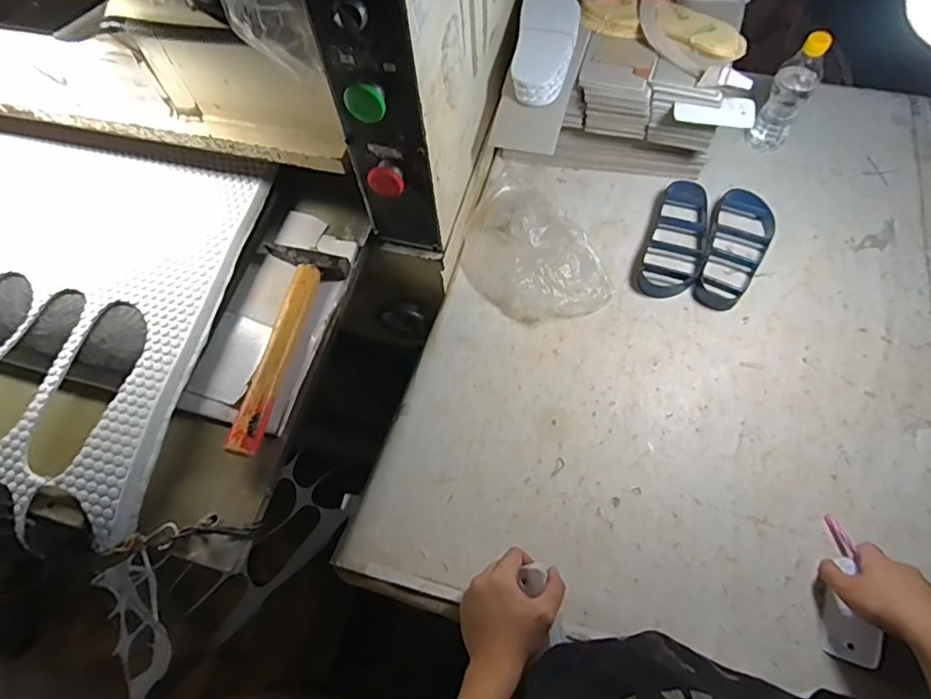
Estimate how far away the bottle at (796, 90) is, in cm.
85.1
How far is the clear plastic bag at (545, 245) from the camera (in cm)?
82.3
